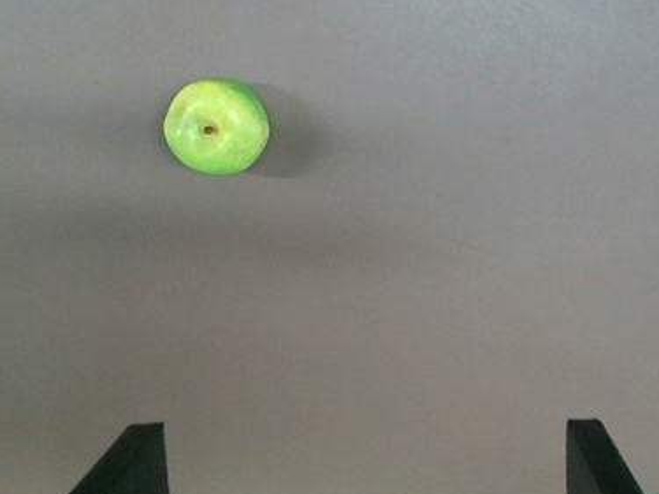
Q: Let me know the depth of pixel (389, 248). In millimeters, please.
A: 622 mm.
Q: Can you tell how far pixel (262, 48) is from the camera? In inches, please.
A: 22.9 in.
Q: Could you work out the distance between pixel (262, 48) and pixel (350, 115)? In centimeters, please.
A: 9.4 cm.
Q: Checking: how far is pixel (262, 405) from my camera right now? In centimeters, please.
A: 67.8 cm.
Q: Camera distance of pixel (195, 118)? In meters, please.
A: 0.538 m.
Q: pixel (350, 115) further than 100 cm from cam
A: No.
